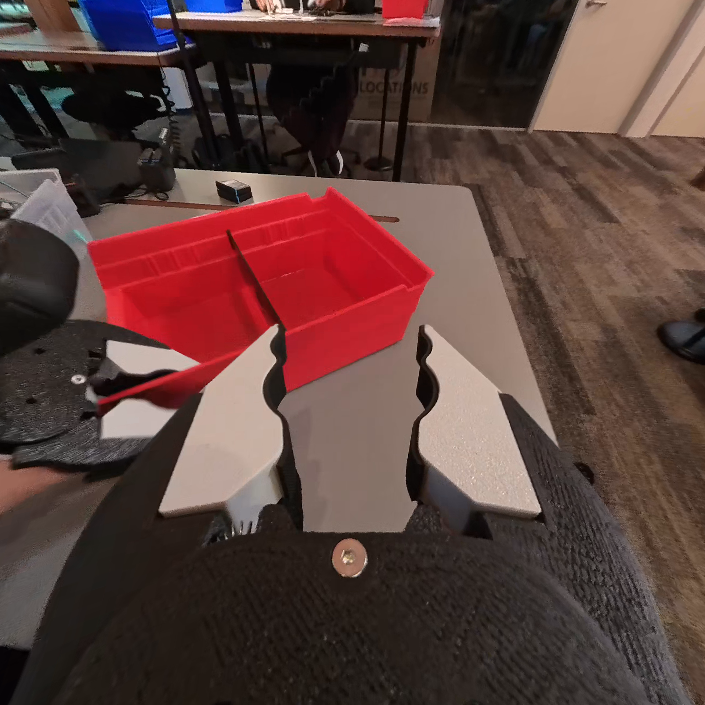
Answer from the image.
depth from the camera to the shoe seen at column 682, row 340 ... 1.29 m
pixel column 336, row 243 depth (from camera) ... 0.41 m
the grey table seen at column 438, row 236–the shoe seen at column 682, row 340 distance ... 1.51 m
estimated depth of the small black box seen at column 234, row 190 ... 0.56 m
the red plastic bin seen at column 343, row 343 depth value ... 0.29 m
